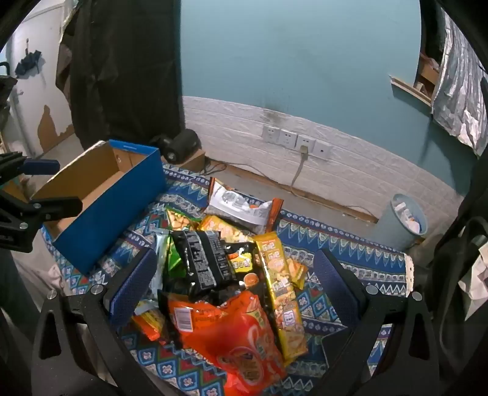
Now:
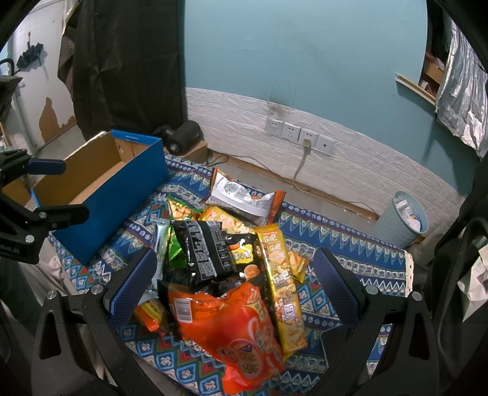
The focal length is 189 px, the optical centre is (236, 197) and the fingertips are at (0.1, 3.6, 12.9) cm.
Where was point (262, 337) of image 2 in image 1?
[263, 345]
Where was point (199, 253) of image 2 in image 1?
[199, 263]
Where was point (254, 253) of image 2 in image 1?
[253, 262]
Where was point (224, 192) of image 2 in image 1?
[222, 201]
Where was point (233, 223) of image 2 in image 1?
[231, 232]
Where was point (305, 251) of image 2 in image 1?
[304, 258]
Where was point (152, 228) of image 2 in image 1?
[151, 238]
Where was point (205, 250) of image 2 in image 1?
[204, 259]
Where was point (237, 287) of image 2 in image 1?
[237, 296]
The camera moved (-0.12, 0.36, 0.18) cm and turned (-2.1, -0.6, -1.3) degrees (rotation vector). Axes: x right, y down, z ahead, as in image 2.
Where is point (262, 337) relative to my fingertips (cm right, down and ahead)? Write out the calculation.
Same point in image 1: (263, 345)
Lens distortion: too large to triangulate
Depth ≈ 17.8 cm
Right of the camera ≈ 3.1 cm
Down from the camera ≈ 16.8 cm
From the fingertips = (right, down, depth) - fingertips = (3.1, 16.8, 17.8) - (0.1, 3.6, 12.9) = (3.0, 13.2, 4.9) cm
If I closed now, would that point be between the fingertips? no
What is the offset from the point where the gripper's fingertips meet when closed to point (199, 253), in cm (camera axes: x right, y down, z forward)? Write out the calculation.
Same point in image 1: (199, 263)
Lens distortion: small
Without the rotation = (199, 263) rotated by (2.1, 0.6, 1.3) degrees = (200, 254)
Parallax in x = 200 - 199 = 1 px, too small to triangulate
Depth ≈ 24.8 cm
Right of the camera ≈ -5.0 cm
Down from the camera ≈ 7.7 cm
From the fingertips = (right, down, depth) - fingertips = (-5.0, 7.7, 24.8) - (0.1, 3.6, 12.9) = (-5.1, 4.1, 11.9) cm
If I closed now, would that point be between the fingertips? no
